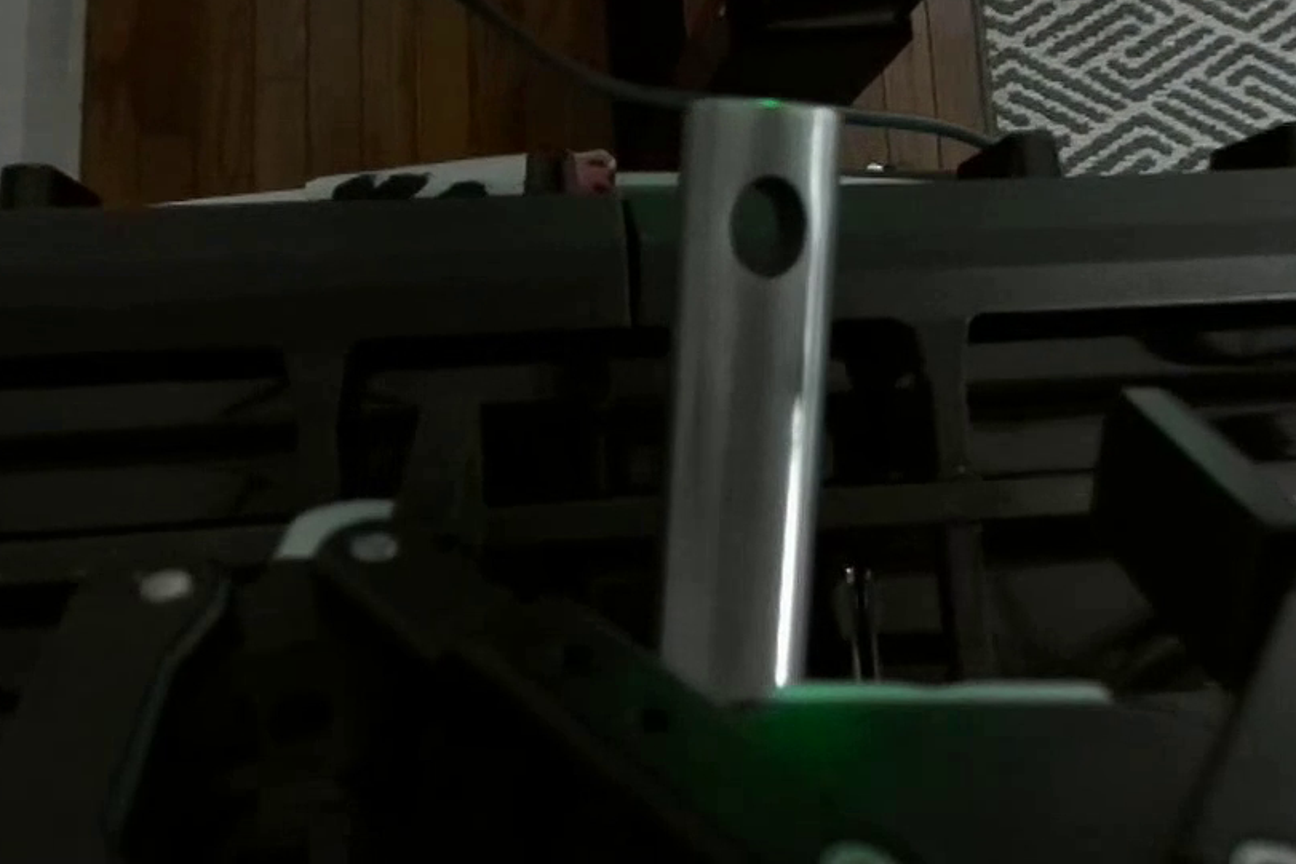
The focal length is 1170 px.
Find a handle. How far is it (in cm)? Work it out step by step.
Position in the image: (748, 435)
Endpoints: (671, 395), (823, 401)
Size in pixels = √((823 - 671)² + (401 - 395)²) = 152 px
True size ≈ 2.2 cm
Depth = focal length × true size / size in pixels = 1170 × 2.2 / 152 = 16.9 cm
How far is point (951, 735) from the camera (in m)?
0.092
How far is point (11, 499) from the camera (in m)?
0.286
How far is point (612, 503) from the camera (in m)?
0.266
